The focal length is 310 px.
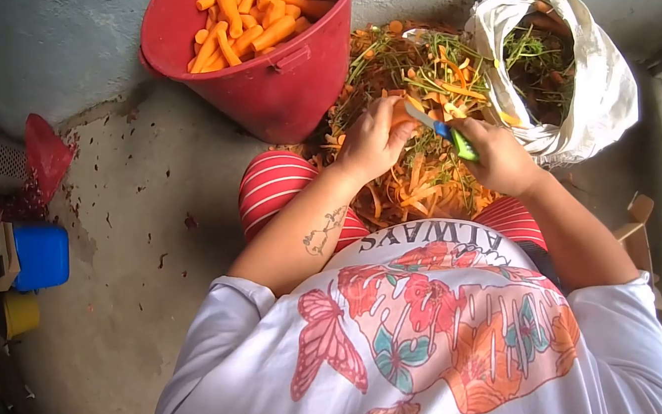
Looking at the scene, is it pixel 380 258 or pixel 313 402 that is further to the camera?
pixel 380 258

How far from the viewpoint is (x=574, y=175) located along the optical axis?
86.3 cm

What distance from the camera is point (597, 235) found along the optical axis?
26.0cm

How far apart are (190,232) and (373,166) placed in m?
0.81

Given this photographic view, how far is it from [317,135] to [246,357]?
0.74m

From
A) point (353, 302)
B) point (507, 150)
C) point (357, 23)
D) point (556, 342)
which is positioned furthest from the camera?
point (357, 23)

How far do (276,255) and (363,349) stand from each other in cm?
18.8

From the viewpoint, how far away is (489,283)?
0.24m

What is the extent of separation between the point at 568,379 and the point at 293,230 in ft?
1.09

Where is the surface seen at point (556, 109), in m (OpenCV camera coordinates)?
(0.526, -0.238, 0.554)

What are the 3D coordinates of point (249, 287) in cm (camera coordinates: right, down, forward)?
(-9.1, 8.6, 31.8)

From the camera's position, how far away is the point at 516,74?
0.60 meters

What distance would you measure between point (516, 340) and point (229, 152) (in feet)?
3.31

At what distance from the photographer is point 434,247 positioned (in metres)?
0.34

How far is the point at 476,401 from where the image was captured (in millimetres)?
162

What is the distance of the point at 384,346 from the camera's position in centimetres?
22.1

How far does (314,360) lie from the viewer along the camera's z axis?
219mm

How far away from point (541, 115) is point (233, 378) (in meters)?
0.79

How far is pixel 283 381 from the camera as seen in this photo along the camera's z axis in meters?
0.21

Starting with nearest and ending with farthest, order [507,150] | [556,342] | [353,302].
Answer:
1. [556,342]
2. [353,302]
3. [507,150]

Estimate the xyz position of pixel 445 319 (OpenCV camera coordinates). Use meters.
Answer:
(0.091, 0.093, 0.225)

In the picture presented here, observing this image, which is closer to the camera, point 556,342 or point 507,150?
point 556,342

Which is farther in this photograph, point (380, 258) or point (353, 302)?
point (380, 258)
